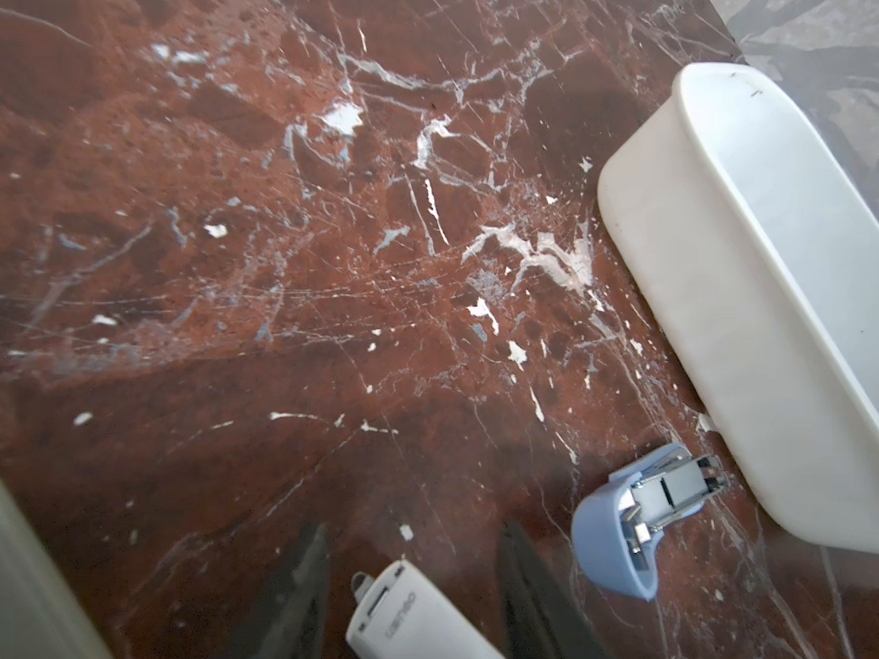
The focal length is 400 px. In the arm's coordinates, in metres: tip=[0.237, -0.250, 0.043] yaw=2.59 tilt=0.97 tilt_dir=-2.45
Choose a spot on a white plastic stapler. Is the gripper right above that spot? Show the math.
White plastic stapler: at (423, 618)
Where the gripper would land: (357, 537)
Error right in the image ≈ 0.017 m
Error up in the image ≈ -0.019 m
Image right, in the arm's axes = (cos(yaw), sin(yaw)) = (cos(2.59), sin(2.59)) = (-0.852, 0.524)
Image up, in the arm's axes = (-sin(yaw), cos(yaw)) = (-0.524, -0.852)
Move = error right × image right + error up × image up = 0.017 × (-0.852, 0.524) + (-0.019) × (-0.524, -0.852) = (-0.005, 0.025) m
Goal = tip + move = (0.237, -0.250) + (-0.005, 0.025) = (0.232, -0.225) m
Distance to move = √((-0.005)² + 0.025²) = 0.025 m
Lined up (within 0.02 m)? 0.025 ≥ 0.02, so no
